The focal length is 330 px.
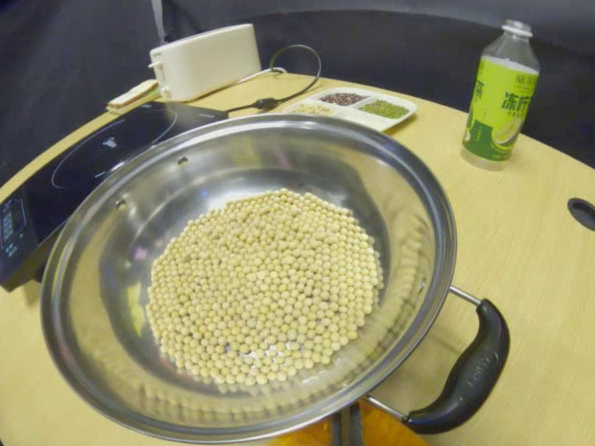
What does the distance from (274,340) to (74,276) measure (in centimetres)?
15.7

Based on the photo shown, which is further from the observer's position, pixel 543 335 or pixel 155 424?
pixel 543 335

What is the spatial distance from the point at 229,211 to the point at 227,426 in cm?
19.4

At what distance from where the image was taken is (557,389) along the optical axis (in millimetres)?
136

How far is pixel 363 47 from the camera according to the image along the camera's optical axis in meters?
0.59

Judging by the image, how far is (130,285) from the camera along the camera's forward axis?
0.22 meters

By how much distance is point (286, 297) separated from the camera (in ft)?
0.68

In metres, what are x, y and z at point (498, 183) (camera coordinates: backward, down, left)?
(-0.312, -0.062, -0.224)

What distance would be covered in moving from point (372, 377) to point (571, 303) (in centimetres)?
21.7

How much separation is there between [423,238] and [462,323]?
9.0cm

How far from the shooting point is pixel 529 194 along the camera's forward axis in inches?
11.60

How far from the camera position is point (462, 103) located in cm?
52.5

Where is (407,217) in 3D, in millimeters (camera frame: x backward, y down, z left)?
(-187, -5, -67)

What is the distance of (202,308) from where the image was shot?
209 mm

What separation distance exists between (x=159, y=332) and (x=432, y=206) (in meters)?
0.20

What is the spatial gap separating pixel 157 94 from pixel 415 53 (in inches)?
22.84

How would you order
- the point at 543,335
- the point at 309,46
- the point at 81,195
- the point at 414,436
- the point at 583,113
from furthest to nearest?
1. the point at 309,46
2. the point at 583,113
3. the point at 81,195
4. the point at 543,335
5. the point at 414,436

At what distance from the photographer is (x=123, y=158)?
35.6 cm

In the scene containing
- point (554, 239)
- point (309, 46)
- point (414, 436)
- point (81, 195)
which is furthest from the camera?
point (309, 46)

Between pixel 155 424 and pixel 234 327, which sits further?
pixel 234 327

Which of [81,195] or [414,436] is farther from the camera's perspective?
[81,195]

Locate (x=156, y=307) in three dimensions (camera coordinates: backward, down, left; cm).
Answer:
(-20.8, 6.4, 10.4)

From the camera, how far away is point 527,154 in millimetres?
361
